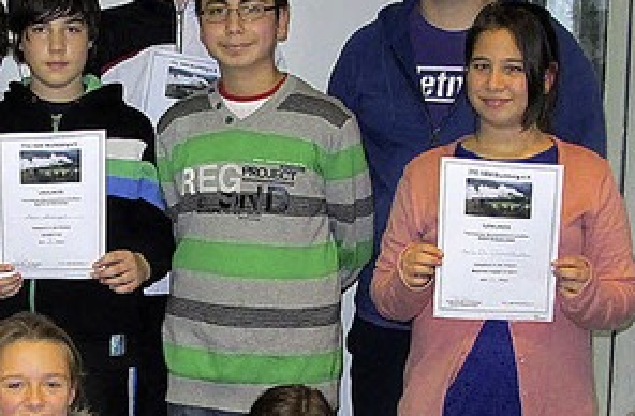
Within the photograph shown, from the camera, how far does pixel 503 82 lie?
316cm

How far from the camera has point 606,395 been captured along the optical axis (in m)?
5.00

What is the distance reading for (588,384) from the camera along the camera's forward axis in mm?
3261

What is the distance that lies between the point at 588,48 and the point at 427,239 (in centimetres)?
196

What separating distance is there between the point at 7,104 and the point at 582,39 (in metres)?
2.28

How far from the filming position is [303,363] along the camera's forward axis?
3413 mm

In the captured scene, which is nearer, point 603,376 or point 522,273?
point 522,273

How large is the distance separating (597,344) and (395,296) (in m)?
2.02

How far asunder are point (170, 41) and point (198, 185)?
704 millimetres

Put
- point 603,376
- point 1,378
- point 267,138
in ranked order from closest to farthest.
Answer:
point 1,378, point 267,138, point 603,376

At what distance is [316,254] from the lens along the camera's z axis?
3.42 meters

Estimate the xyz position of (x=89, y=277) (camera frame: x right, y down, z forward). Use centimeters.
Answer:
(-59, 18, 344)

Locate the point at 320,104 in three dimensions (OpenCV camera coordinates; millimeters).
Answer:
(6, -264, 3478)

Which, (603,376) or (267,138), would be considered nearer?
(267,138)

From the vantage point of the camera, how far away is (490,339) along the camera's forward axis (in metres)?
3.18

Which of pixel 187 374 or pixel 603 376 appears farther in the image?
pixel 603 376

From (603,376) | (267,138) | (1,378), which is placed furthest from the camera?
(603,376)

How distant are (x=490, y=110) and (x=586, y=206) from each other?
0.31 meters

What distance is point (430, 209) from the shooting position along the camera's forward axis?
320 cm

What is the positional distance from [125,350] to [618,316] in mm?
1259

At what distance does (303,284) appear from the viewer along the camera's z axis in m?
3.40

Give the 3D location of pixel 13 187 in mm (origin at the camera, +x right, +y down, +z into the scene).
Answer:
(-770, -54, 3378)

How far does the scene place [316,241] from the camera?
11.2ft
